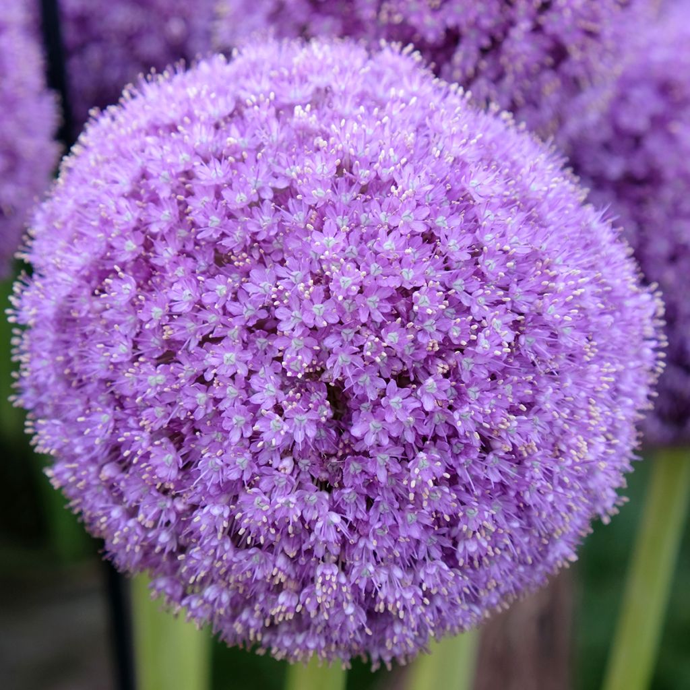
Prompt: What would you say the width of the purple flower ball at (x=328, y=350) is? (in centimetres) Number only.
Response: 14

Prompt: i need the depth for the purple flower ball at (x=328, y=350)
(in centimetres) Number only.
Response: 27

